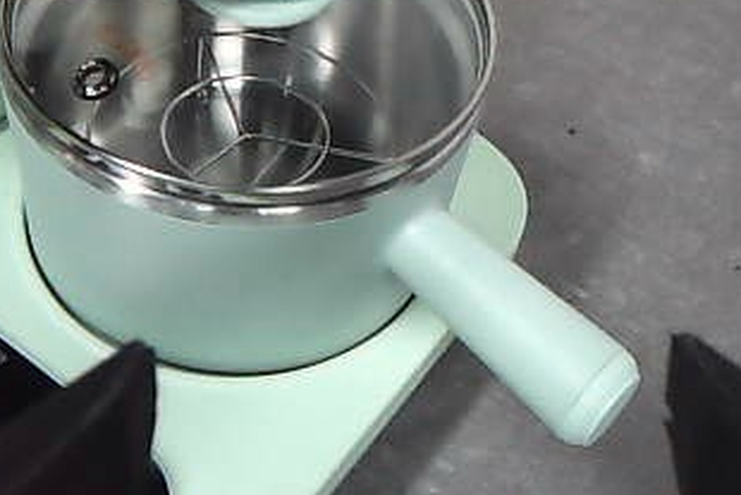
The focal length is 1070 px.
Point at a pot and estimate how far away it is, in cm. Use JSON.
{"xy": [261, 204], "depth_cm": 29.6}
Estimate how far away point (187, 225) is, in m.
0.299
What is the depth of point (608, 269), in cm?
48.1
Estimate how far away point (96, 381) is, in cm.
10.8
